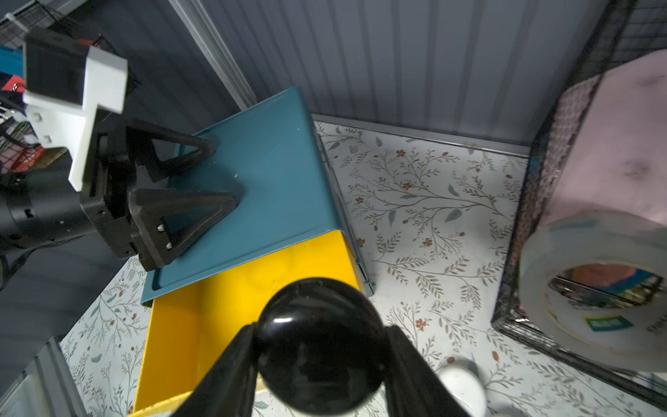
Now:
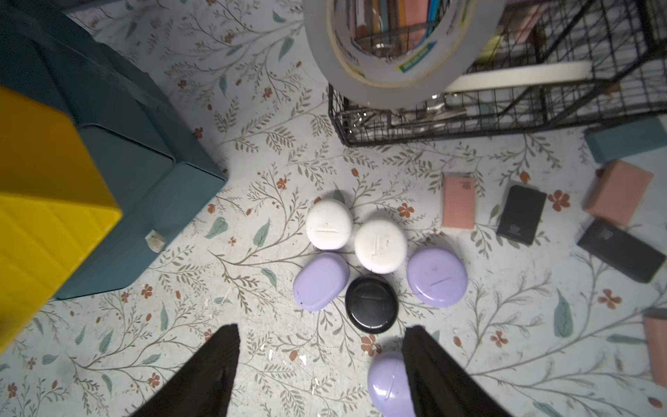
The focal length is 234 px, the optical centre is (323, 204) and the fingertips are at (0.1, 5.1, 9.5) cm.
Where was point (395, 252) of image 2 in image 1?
out of view
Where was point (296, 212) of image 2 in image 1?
[427, 358]
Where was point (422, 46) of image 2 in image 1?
[611, 313]
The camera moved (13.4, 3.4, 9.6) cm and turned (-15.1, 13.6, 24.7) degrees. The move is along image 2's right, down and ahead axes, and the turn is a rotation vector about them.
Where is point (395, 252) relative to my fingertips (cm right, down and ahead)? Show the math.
Same point in image 1: out of view, so can't triangulate
Estimated depth: about 21.3 cm
Right of the camera: about 6.5 cm
Down from the camera: about 4.1 cm
Offset = (right, down, depth) - fingertips = (6.5, 4.1, 21.3) - (0.1, 5.1, 9.5) = (6.4, -1.0, 11.8) cm
Between the fingers? no
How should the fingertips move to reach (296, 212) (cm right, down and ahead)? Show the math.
Same point in image 1: (427, 358)
Lens distortion: small
Corrected for the turn = (427, 358) rotated by (15.1, -13.6, -24.7) degrees = (393, 239)
Disparity in x = 393 - 296 = 97 px
Pixels from centre = 393 - 323 = 70 px
Depth = (focal length * move right - pixels from centre * move ahead) / disparity = (234 * 13.4 - 70 * 9.6) / 97 = (3135.6 - 672) / 97 = 2463.6 / 97 = 25.4 cm
Right of the camera = (x - centre x) * depth / focal length = (296 - 323) * 25.4 / 234 = -2.9 cm
Down from the camera = (y - centre y) * depth / focal length = (212 - 204) * 25.4 / 234 = 0.9 cm
Offset = (right, down, depth) - fingertips = (-2.9, 0.9, 25.4) - (0.1, 5.1, 9.5) = (-3.0, -4.2, 15.9) cm
Between the fingers? no
